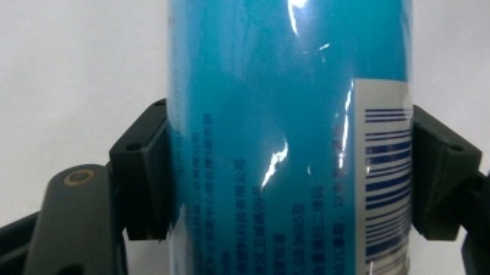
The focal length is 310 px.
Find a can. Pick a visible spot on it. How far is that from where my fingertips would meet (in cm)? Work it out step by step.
Where the fingertips would meet: at (289, 143), depth ≈ 11.2 cm
Can: at (287, 97), depth ≈ 6.4 cm
Forward = object depth - fingertip depth = 6.4 - 11.2 = -4.8 cm
Right of the fingertips ≈ -0.5 cm
Down from the fingertips ≈ -1.2 cm
Straight-line distance = √(forward² + right² + down²) = √((-4.8)² + (-0.5)² + (-1.2)²) = 5.0 cm
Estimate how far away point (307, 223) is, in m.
0.065
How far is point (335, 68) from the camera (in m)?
0.064
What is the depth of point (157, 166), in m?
0.078
